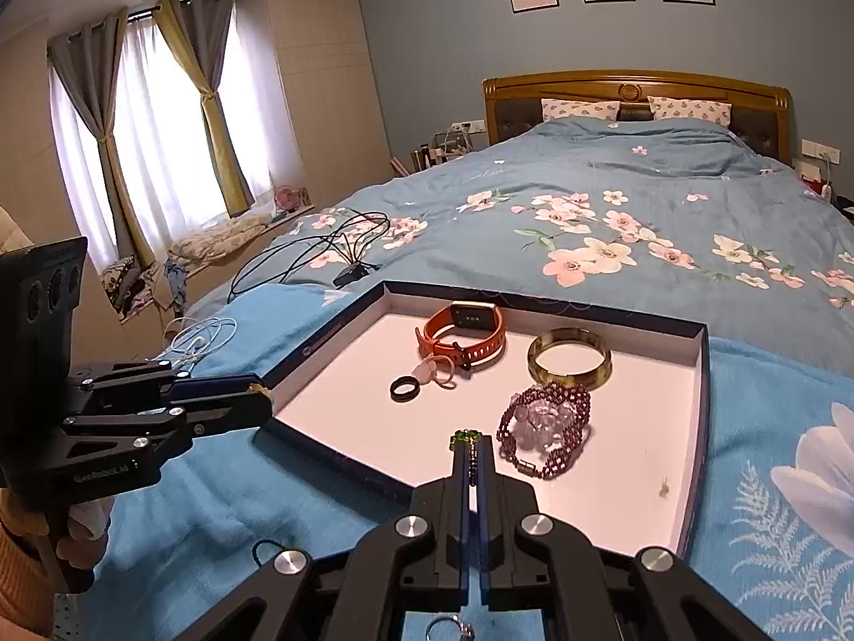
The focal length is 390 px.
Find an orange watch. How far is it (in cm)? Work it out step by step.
Position in the image: (461, 314)
Opposite edges: (416, 336), (504, 336)
Span in pixels = 504 - 416 = 88 px
Physical span ≈ 7.1 cm
Distance = focal length · physical span / span in pixels = 390 · 7.1 / 88 = 31.5 cm
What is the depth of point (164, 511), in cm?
20.9
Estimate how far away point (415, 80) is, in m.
2.246
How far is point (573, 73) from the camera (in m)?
1.694
